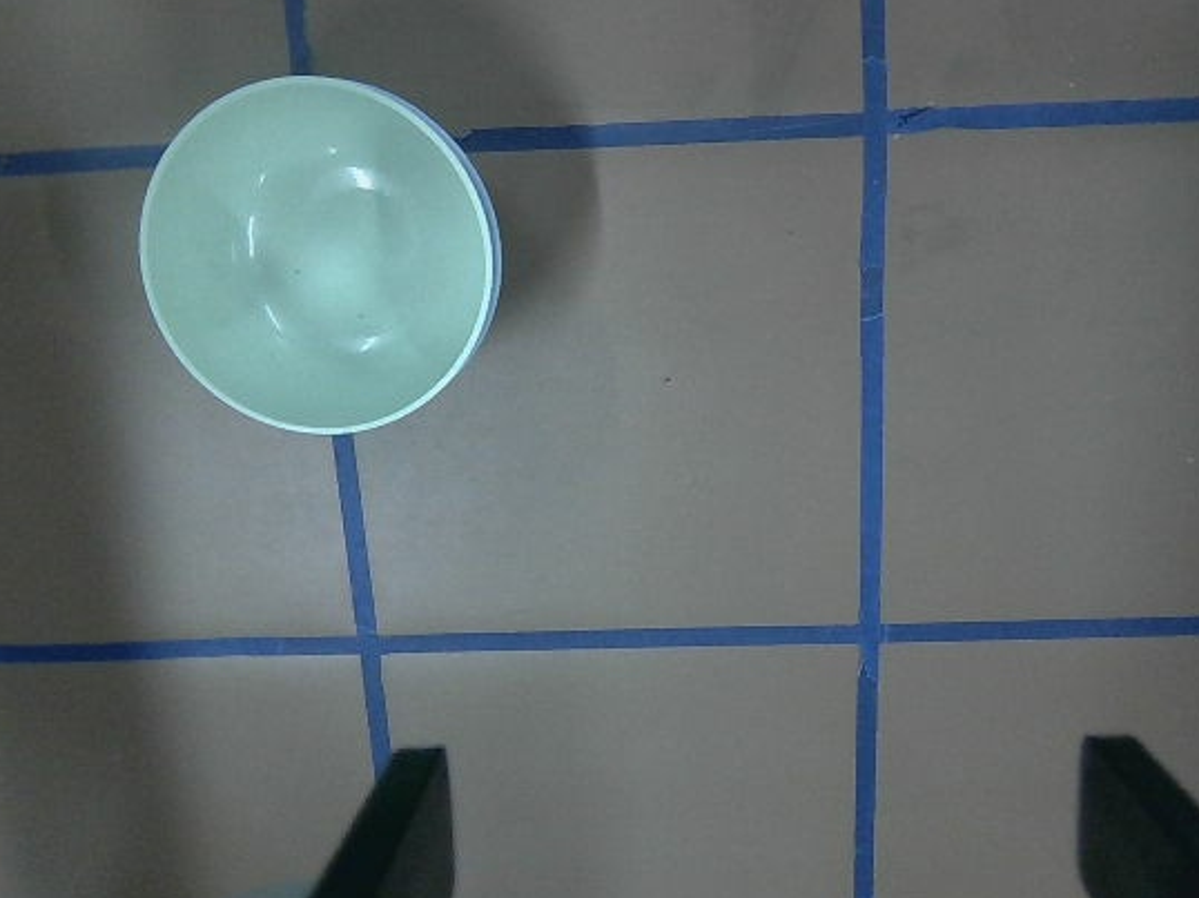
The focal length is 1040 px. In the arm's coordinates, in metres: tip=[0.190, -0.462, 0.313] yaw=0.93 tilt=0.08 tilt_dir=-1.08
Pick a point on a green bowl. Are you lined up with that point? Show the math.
Green bowl: pixel (317, 241)
Going straight down, the gripper lands at: (732, 392)
Error right in the picture ≈ -0.181 m
Error up in the picture ≈ 0.073 m
Picture right, in the arm's axes = (cos(yaw), sin(yaw)) = (cos(0.93), sin(0.93)) = (0.598, 0.802)
Picture up, in the arm's axes = (-sin(yaw), cos(yaw)) = (-0.802, 0.598)
Move = error right × picture right + error up × picture up = -0.181 × (0.598, 0.802) + 0.073 × (-0.802, 0.598) = (-0.167, -0.102) m
Target = tip + move = (0.190, -0.462) + (-0.167, -0.102) = (0.023, -0.564) m
Length of the move = √((-0.167)² + (-0.102)²) = 0.196 m
Lined up (within 0.02 m)? 0.196 ≥ 0.02, so no
